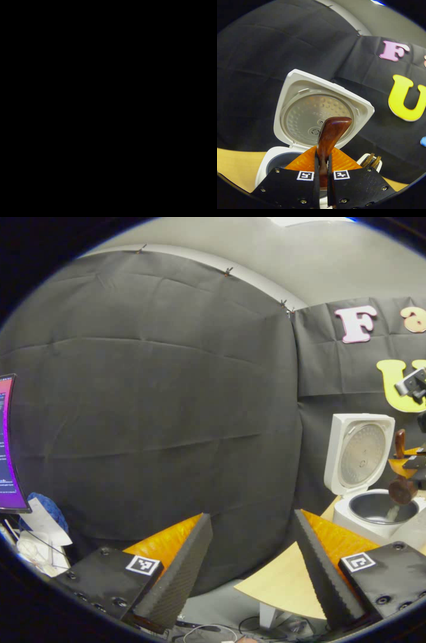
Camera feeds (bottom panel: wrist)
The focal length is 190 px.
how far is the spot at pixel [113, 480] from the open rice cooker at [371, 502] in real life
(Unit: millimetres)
864mm.
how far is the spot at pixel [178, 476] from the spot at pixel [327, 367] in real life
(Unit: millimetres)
1125mm.
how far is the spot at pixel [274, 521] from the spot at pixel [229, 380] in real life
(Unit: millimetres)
990mm.
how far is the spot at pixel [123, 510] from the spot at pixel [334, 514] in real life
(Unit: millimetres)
691mm.
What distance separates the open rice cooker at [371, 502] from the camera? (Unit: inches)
16.5in.
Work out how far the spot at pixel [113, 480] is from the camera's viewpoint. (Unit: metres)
0.542m.
